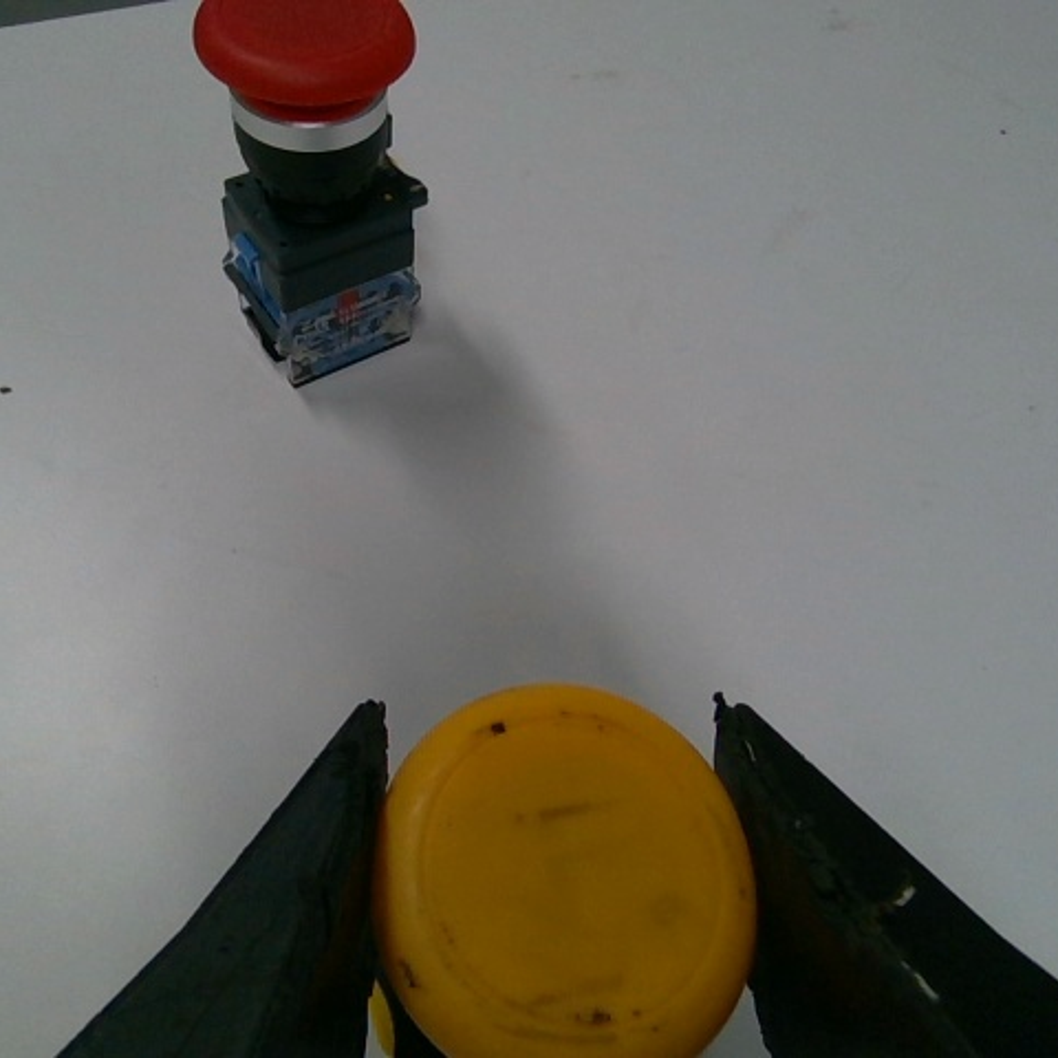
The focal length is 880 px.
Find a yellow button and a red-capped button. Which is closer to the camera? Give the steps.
Yellow button: pixel (567, 882), depth ≈ 7.9 cm
Red-capped button: pixel (316, 60), depth ≈ 14.4 cm
Compare the depths: 7.9 < 14.4
Closer to the camera: yellow button
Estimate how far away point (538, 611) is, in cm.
18.0
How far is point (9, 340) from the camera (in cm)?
20.0
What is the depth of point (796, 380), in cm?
21.8
